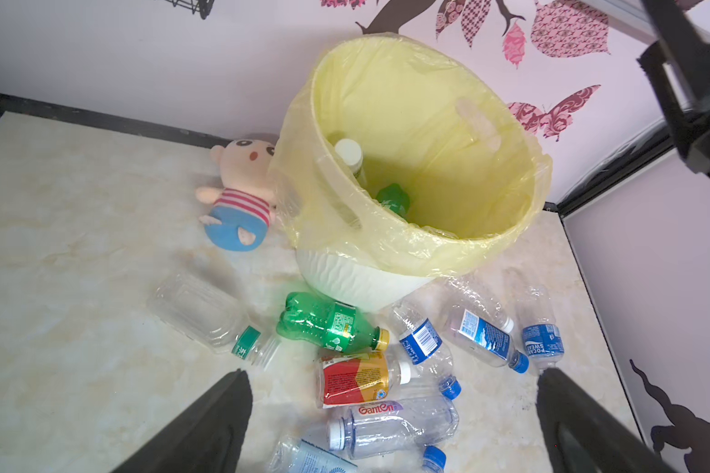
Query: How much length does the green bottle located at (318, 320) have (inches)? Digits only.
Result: 6.2
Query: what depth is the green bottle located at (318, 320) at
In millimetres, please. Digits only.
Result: 420
